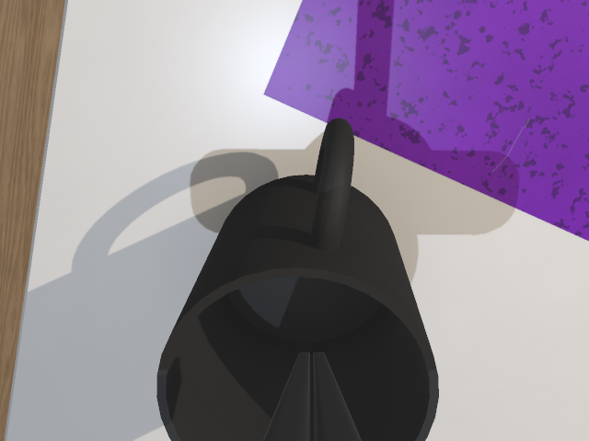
### does the gripper need to shift left to line up with the point at (253, 213)
Reply YES or NO.
YES

### I need the distance from the fingertips to the mug.
Estimated at 5 in.

### With 1.8 in more along my pointing direction, would I still be short of the point at (383, 339)? Reply YES or NO.
YES

### Sideways and up-down adjustment to point the claw at the point at (90, 18)?
You'd go 4 in to the left and 4 in up.

### gripper cam: up or down to line up with the point at (253, 213)?
In the picture, up.

### how far do I still have to push forward to be even with the point at (90, 18)
5 in more.

### How far does the camera sit from the point at (253, 213)?
10 in.

